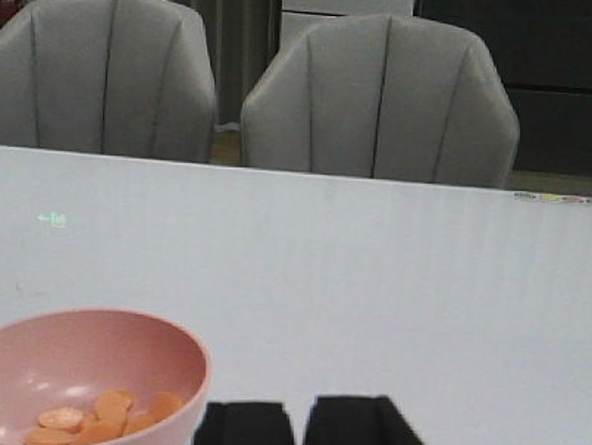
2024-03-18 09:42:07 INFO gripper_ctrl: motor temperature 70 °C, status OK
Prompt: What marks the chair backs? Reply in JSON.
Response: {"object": "chair backs", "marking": "vertical seams"}

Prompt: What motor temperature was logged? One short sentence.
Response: The logged motor temperature was 70 °C.

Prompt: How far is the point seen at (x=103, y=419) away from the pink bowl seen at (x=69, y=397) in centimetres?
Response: The point seen at (x=103, y=419) and the pink bowl seen at (x=69, y=397) sit about 3.0 centimeters from each other.

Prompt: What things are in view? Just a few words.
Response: Bowl, orange slices of food, table, two chairs, gripper.

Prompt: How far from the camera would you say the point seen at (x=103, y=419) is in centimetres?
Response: The point seen at (x=103, y=419) is at a depth of 39.3 centimeters.

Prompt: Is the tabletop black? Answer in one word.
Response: White.

